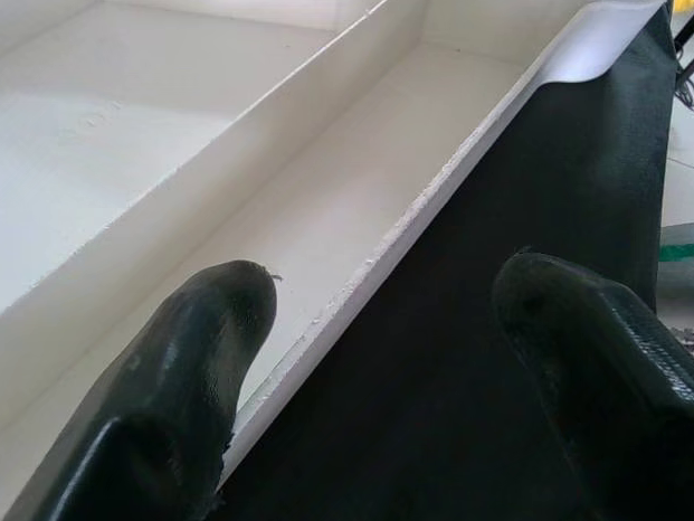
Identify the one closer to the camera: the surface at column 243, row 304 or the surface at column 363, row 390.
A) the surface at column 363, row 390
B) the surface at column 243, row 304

B) the surface at column 243, row 304

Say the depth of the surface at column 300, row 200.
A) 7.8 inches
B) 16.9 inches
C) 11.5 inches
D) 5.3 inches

A) 7.8 inches

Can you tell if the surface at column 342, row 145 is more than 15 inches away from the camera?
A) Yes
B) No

B) No

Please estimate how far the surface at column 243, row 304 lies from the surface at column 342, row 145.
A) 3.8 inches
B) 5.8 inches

B) 5.8 inches

